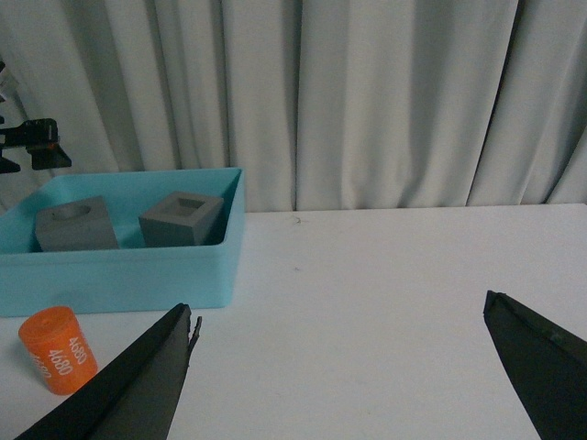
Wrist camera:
From the fingertips, the distance to the cylinder at (57, 347) comes to 13.5 inches.
